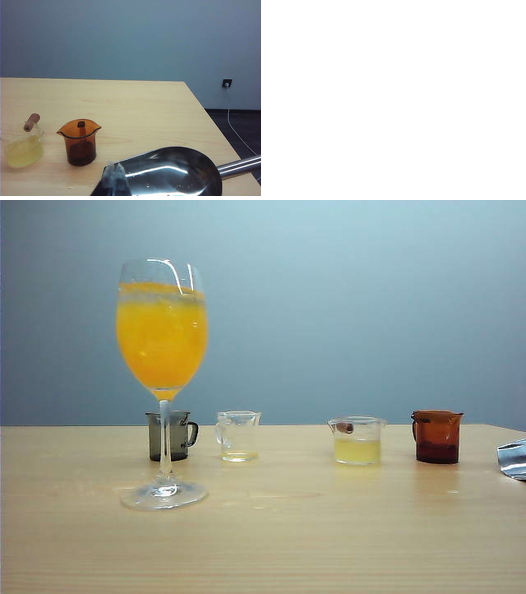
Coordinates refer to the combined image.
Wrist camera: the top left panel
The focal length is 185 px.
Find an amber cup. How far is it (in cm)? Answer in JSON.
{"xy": [80, 141], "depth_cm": 29.8}
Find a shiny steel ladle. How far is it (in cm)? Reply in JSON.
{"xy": [179, 172], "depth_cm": 28.2}
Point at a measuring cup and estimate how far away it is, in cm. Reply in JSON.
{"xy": [24, 144], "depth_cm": 32.0}
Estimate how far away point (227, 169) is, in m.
0.313
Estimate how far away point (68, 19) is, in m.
1.578
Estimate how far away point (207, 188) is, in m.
0.246
